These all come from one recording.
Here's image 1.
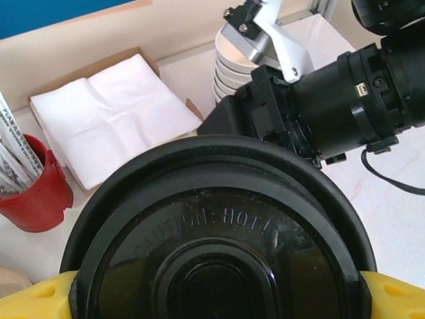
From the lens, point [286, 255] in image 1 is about eighty-four millimetres away.
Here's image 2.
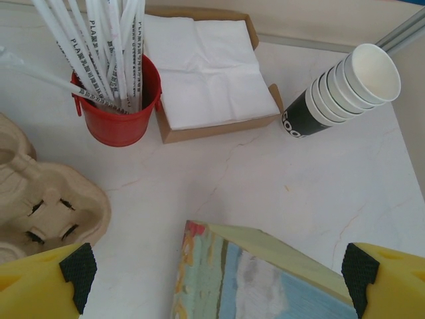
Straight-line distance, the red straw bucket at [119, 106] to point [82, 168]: one hundred six millimetres.
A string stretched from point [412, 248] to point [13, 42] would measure eight hundred twenty millimetres.
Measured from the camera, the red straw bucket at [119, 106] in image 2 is three hundred fifty millimetres away.
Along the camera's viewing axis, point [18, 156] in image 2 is two hundred seventy-two millimetres out.
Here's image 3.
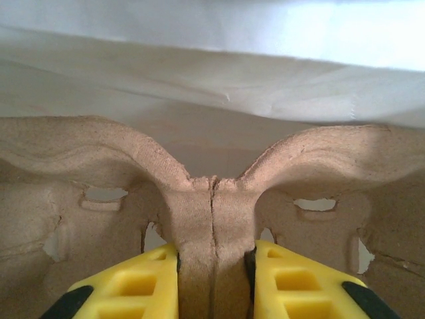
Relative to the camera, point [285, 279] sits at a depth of seventy-one millimetres.
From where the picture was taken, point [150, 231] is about one hundred ten millimetres away.
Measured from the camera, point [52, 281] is one hundred eight millimetres away.
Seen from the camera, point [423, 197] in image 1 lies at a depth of five hundred fifty-nine millimetres.
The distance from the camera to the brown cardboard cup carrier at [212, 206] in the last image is eighty millimetres.
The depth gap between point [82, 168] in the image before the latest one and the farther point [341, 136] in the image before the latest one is one hundred ninety-three millimetres.
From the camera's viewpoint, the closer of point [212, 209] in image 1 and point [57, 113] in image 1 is point [212, 209] in image 1.
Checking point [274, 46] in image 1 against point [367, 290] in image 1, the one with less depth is point [367, 290] in image 1.
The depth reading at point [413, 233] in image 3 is one hundred nine millimetres.
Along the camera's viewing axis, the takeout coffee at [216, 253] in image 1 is eighty-three millimetres out.
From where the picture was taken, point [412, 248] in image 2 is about five hundred forty-seven millimetres away.
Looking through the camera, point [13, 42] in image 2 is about three hundred eighty-six millimetres away.
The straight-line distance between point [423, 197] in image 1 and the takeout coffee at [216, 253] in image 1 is five hundred eighty-five millimetres.
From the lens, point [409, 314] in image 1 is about sixty-eight millimetres away.
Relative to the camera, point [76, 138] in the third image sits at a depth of eighty millimetres.
